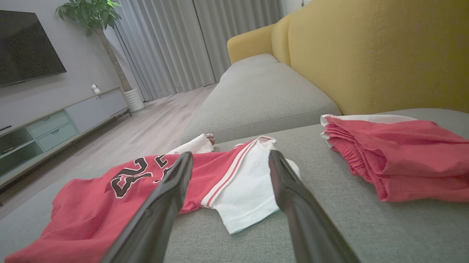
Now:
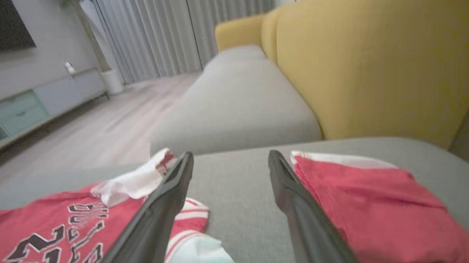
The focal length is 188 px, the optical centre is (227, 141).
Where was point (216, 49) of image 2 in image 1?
[229, 62]
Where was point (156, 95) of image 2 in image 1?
[175, 109]
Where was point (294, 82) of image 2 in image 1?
[310, 79]
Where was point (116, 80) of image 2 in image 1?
[137, 98]
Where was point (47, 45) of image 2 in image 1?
[75, 70]
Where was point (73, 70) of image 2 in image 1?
[98, 90]
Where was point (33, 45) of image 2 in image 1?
[64, 71]
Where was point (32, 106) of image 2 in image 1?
[64, 125]
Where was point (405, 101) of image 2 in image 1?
[423, 74]
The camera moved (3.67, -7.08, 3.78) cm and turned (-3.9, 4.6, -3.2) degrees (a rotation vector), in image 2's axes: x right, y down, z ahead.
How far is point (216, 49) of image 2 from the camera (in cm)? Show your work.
Match in image 1: (229, 62)
Lens distortion: small
Without the rotation = (229, 62) rotated by (3.9, -4.6, 3.2) degrees = (219, 46)
Shift in x = 219 - 216 = 3 px, too small to triangulate
Depth by eye ≈ 350.2 cm
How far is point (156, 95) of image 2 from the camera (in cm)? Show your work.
Match in image 1: (175, 109)
Lens distortion: small
Without the rotation = (175, 109) rotated by (3.9, -4.6, 3.2) degrees = (160, 91)
Shift in x = 160 - 156 = 4 px, too small to triangulate
Depth by eye ≈ 258.1 cm
